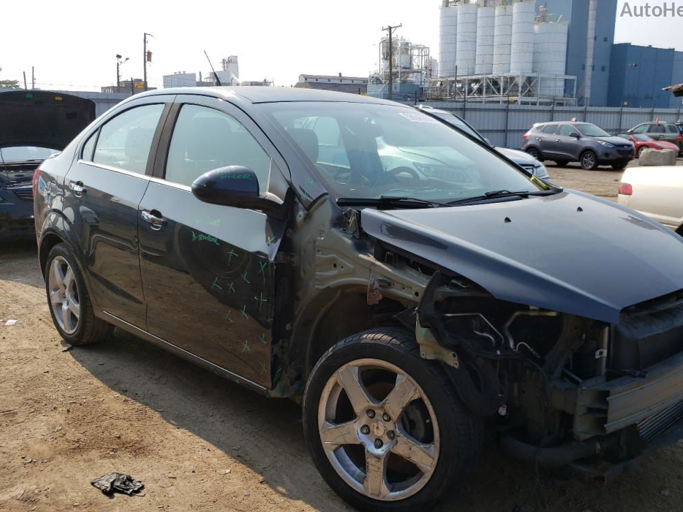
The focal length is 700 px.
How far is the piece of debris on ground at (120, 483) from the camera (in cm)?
318.4
